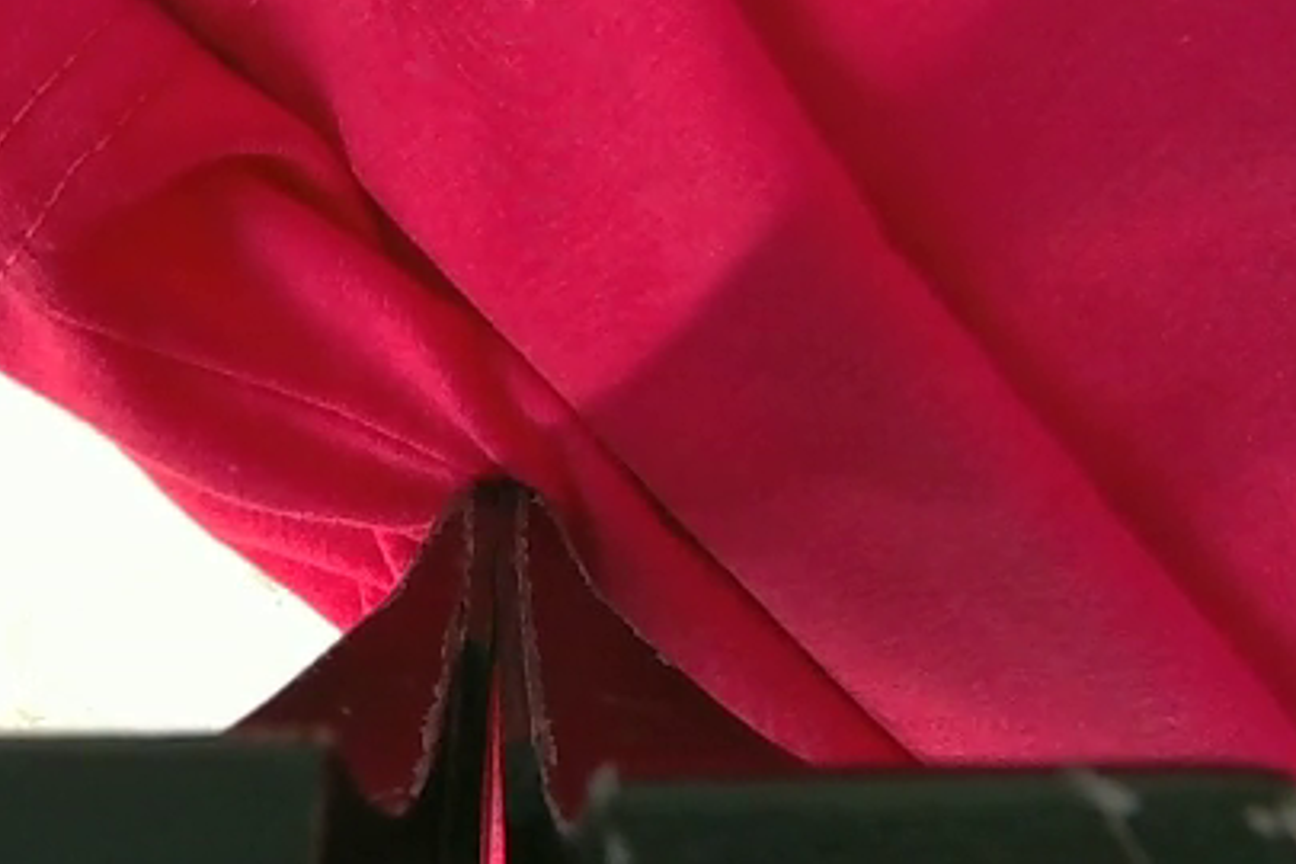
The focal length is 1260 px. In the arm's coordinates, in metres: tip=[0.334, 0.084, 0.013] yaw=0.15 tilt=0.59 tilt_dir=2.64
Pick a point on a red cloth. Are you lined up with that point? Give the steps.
Red cloth: pixel (859, 88)
Going straight down, the gripper lands at: (512, 502)
Error right in the picture ≈ 0.036 m
Error up in the picture ≈ 0.059 m
Picture right, in the arm's axes = (cos(yaw), sin(yaw)) = (cos(0.15), sin(0.15)) = (0.989, 0.149)
Picture up, in the arm's axes = (-sin(yaw), cos(yaw)) = (-0.149, 0.989)
Move = error right · picture right + error up · picture up = 0.036 · (0.989, 0.149) + 0.059 · (-0.149, 0.989) = (0.027, 0.064) m
Target = tip + move = (0.334, 0.084) + (0.027, 0.064) = (0.361, 0.148) m
Length of the move = √(0.027² + 0.064²) = 0.069 m
Lined up (within 0.02 m)? 0.069 ≥ 0.02, so no
